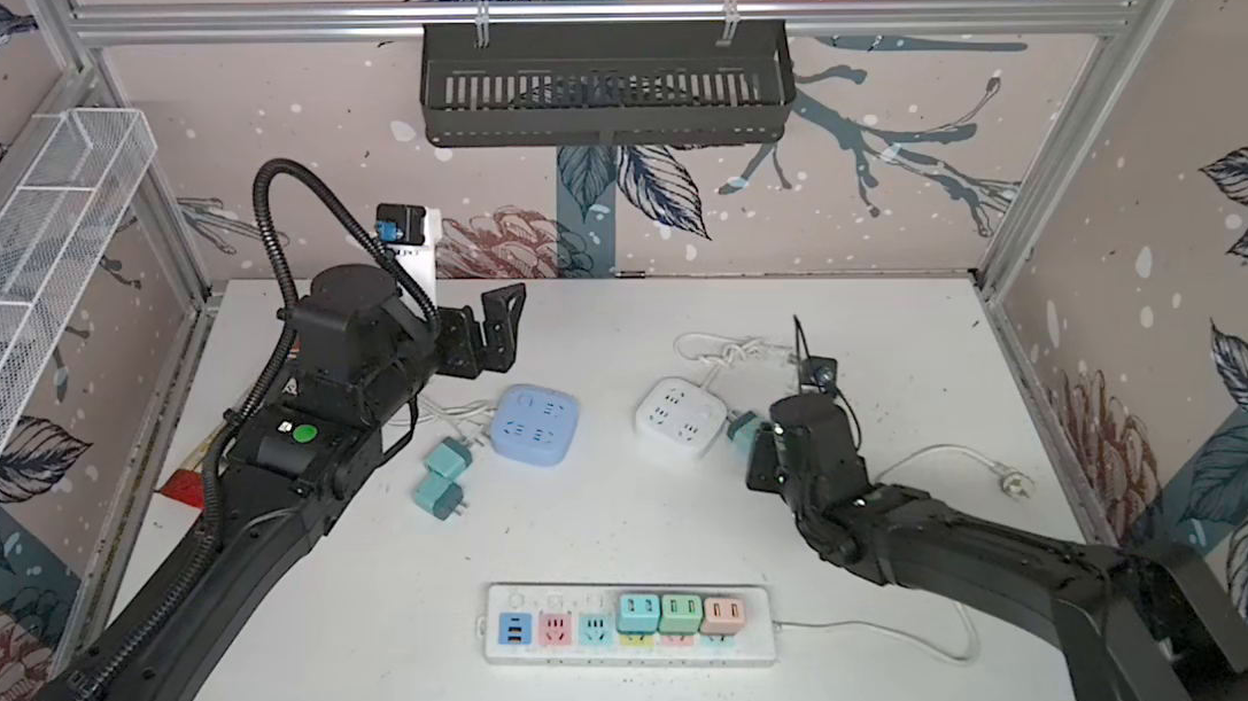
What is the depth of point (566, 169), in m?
1.139
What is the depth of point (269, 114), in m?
1.066
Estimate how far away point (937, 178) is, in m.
1.150
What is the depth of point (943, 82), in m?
1.037
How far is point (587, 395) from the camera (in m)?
1.091
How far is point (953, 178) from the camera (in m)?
1.150
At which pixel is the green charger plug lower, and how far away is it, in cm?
(680, 613), 83.4 cm
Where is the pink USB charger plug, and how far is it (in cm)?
(723, 616), 83.3 cm
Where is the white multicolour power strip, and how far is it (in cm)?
(578, 624), 87.6 cm
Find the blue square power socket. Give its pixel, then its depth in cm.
(537, 425), 104.2 cm
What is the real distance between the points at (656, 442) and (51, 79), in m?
0.823
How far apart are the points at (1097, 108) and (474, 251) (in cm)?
82.6
